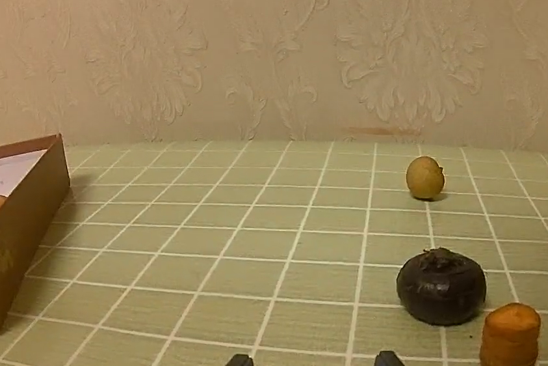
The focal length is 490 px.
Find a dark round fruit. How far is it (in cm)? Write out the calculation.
Position in the image: (441, 286)
Edges: (399, 272), (483, 304)
Span in pixels = √((483 − 399)² + (304 − 272)²) = 90 px
Actual span ≈ 3.8 cm
Depth = focal length × actual span / span in pixels = 490 × 3.8 / 90 = 20.7 cm
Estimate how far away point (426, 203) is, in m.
0.310
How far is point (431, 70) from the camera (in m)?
0.411
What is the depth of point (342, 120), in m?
0.445
